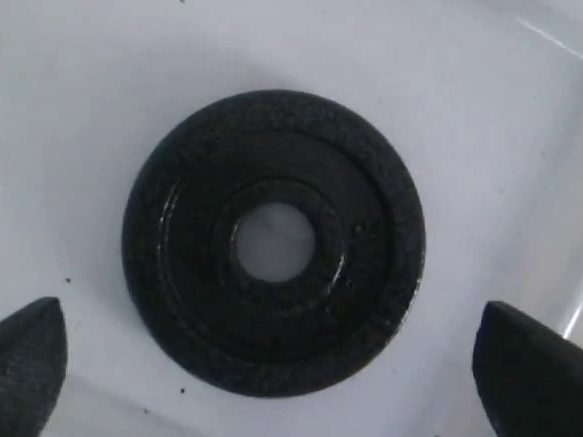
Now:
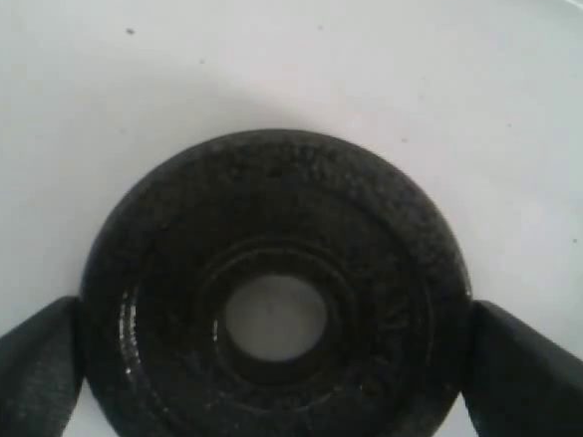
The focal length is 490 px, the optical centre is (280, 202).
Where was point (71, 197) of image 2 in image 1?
[135, 151]
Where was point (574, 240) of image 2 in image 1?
[486, 212]
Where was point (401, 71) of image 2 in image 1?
[372, 84]
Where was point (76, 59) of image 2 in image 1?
[152, 55]
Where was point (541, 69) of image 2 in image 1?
[465, 92]
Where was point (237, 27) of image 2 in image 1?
[264, 45]
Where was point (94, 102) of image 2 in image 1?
[160, 86]
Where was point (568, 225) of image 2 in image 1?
[482, 201]
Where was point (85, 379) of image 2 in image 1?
on the gripper
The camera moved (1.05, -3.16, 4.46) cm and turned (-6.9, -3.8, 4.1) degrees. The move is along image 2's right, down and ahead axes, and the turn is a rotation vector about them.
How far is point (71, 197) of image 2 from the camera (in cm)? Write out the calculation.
Same point in image 1: (135, 151)
Lens distortion: small
Corrected for the turn = (135, 151) rotated by (6.9, 3.8, -4.1) degrees = (162, 101)
Disparity in y = 101 - 197 = -96 px
Pixels from centre = 101 - 202 = -101 px
Depth = (focal length * move down - pixels from centre * move ahead) / disparity = (490 * (-3.16) - (-101) * 4.46) / (-96) = (-1548.4 - (-450.46)) / (-96) = -1097.94 / (-96) = 11.4 cm
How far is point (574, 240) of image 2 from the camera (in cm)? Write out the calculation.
Same point in image 1: (486, 212)
Lens distortion: small
Corrected for the turn = (486, 212) rotated by (6.9, 3.8, -4.1) degrees = (525, 136)
Disparity in y = 136 - 240 = -104 px
Pixels from centre = 136 - 202 = -66 px
Depth = (focal length * move down - pixels from centre * move ahead) / disparity = (490 * (-3.16) - (-66) * 4.46) / (-104) = (-1548.4 - (-294.36)) / (-104) = -1254.04 / (-104) = 12.1 cm
